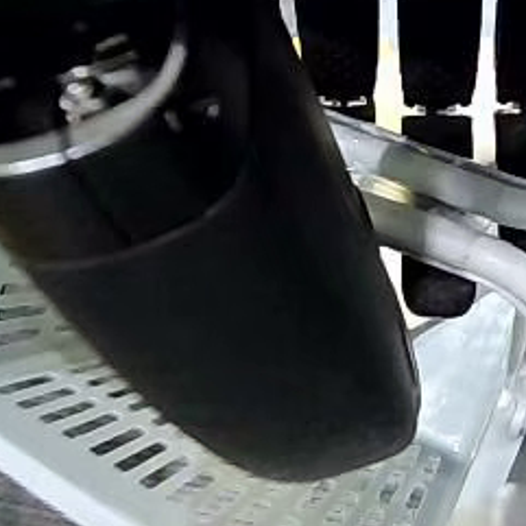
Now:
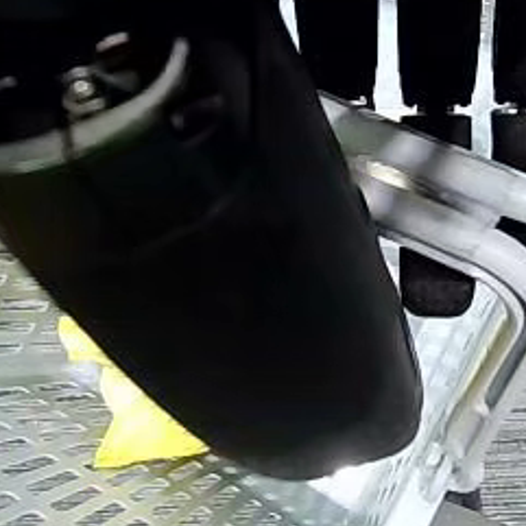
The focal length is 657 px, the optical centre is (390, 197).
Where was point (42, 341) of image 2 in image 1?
hidden
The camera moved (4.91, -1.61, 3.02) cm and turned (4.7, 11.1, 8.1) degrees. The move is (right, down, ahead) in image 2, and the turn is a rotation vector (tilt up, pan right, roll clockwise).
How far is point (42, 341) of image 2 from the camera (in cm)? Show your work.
Same point in image 1: hidden, so can't triangulate
Estimated depth ≈ 35.3 cm
